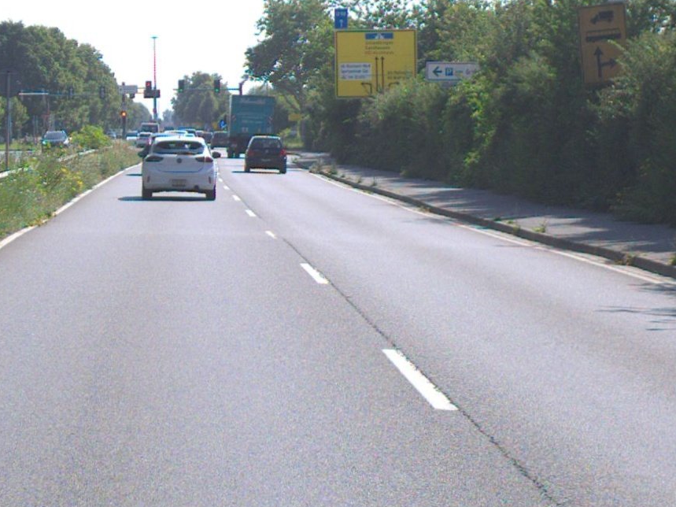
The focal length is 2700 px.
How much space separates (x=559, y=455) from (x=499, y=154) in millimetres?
58565

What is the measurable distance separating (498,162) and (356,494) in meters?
60.3

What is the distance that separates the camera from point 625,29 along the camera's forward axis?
2035 inches

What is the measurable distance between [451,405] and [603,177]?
3833 cm

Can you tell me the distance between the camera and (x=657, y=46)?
47.2 meters

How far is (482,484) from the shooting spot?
1170cm

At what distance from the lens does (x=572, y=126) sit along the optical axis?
56.7m

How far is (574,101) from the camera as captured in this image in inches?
2241

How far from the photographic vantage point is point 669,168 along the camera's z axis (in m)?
43.8

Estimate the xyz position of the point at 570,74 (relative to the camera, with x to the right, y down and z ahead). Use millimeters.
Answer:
(4976, -3807, 57965)

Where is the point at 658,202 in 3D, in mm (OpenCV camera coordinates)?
(5147, -814, 43772)

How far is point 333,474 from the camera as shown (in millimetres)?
12006

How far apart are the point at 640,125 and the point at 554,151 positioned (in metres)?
9.96

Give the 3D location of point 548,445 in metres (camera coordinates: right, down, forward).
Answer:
(1.02, 0.93, 13.21)

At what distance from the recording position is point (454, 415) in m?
14.4

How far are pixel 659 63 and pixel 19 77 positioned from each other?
1371cm

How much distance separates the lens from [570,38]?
5690 cm

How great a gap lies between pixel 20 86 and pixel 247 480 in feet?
140
